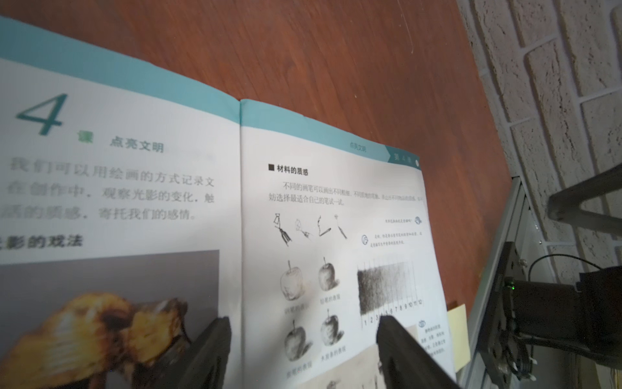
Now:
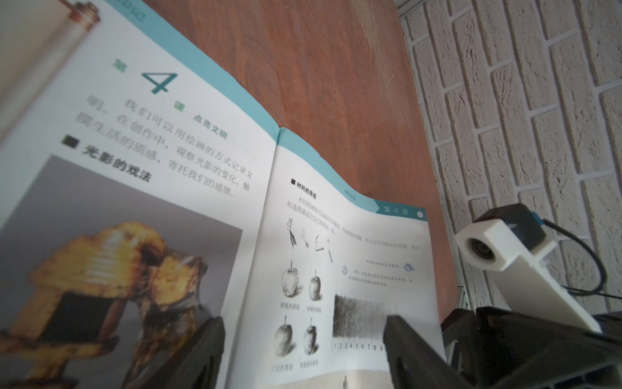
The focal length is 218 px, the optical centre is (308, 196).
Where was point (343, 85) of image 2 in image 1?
out of view
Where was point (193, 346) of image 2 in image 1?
on the gripper
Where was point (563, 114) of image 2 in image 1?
out of view
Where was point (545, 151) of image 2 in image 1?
out of view
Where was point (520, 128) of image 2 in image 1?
out of view
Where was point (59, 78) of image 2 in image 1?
out of view
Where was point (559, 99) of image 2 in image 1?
out of view
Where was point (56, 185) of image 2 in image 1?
out of view
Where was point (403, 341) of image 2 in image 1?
on the gripper
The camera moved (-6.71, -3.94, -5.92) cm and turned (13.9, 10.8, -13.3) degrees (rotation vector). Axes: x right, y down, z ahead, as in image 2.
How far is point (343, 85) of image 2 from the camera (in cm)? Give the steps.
In image 1: out of view, so can't triangulate
Depth ≈ 22.9 cm
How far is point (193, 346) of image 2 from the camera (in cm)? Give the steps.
In image 1: it moves with the camera, so can't triangulate
Depth ≈ 6.9 cm
